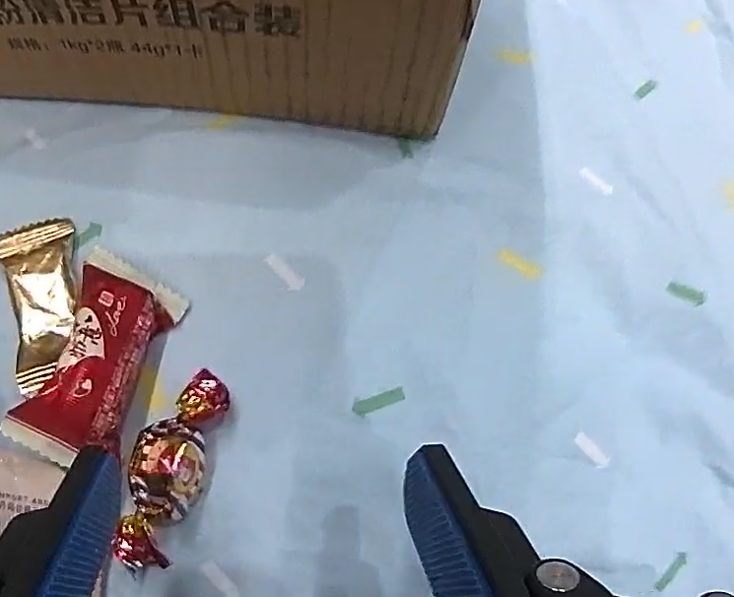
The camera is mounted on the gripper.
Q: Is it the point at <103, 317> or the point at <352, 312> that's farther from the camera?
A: the point at <352, 312>
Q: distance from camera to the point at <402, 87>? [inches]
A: 7.1 inches
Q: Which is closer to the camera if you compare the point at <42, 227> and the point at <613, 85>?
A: the point at <42, 227>
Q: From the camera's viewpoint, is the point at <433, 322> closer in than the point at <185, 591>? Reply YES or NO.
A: NO
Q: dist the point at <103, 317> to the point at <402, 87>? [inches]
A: 4.5 inches
